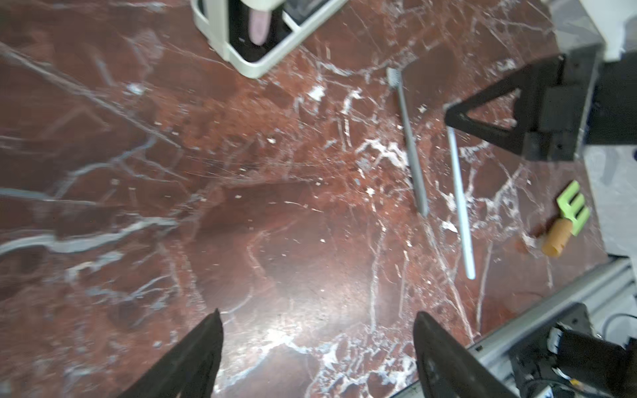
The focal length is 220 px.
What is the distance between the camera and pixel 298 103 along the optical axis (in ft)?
0.820

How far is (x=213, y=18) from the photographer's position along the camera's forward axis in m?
0.188

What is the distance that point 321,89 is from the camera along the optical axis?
262mm

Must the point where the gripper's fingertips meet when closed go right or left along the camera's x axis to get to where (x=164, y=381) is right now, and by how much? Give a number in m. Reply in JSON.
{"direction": "left", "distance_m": 0.043}

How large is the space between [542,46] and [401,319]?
0.570 metres

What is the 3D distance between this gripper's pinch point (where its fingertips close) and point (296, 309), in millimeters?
146

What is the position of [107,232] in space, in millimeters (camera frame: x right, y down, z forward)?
(-171, 26, 182)

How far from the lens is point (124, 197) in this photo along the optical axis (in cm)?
18.8

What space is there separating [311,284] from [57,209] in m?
0.219

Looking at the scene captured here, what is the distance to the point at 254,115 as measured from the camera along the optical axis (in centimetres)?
23.2

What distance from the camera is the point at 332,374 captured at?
234 mm

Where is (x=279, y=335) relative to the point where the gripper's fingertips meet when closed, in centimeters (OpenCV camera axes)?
(-3.7, 7.7, 12.4)

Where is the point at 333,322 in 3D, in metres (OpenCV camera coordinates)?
(0.018, 0.125, 0.240)

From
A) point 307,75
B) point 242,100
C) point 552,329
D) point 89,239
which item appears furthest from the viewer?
point 552,329

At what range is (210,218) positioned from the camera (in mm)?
209

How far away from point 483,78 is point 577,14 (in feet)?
1.178

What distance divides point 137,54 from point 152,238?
0.156m

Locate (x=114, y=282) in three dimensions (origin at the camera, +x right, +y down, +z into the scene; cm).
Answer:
(-16.4, 6.4, 18.0)

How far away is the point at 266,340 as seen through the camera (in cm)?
21.5

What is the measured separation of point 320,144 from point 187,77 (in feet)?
0.475

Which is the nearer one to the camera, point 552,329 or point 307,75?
point 307,75

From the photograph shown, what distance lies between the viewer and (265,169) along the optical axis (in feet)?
0.756

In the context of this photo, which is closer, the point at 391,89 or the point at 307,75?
the point at 307,75

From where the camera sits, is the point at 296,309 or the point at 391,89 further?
the point at 391,89

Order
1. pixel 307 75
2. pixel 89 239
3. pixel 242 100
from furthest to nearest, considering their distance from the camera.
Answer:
1. pixel 307 75
2. pixel 242 100
3. pixel 89 239

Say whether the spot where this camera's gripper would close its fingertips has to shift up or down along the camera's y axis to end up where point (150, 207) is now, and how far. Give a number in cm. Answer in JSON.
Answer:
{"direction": "up", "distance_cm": 4.2}
